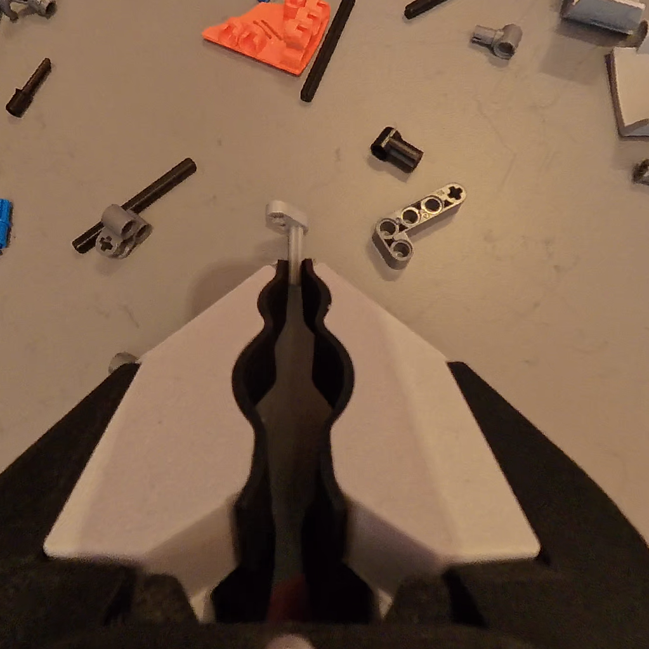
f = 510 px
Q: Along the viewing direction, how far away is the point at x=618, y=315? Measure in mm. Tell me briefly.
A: Somewhere near 160 mm.
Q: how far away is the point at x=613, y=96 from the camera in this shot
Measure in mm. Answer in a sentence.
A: I'd say 179 mm.
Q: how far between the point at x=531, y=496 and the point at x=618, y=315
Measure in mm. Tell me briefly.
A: 110 mm or so.
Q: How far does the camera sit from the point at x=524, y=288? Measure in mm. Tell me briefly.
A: Around 162 mm.
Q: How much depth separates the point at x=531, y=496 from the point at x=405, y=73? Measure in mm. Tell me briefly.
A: 107 mm farther.
